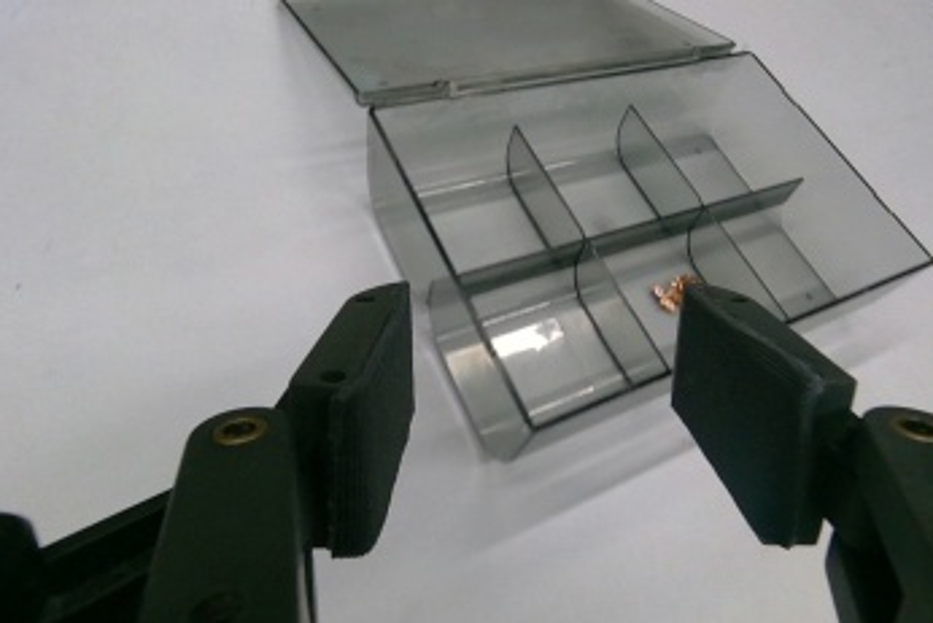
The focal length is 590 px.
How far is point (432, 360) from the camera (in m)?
0.206
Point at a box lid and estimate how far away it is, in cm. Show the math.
Position in the image: (416, 49)
Edge pixels: (324, 52), (726, 52)
Size in the image = 726 - 324 = 402 px
Real size ≈ 17.6 cm
Depth = focal length · real size / size in the image = 590 · 17.6 / 402 = 25.8 cm
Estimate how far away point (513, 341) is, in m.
0.215
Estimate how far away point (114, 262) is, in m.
0.197
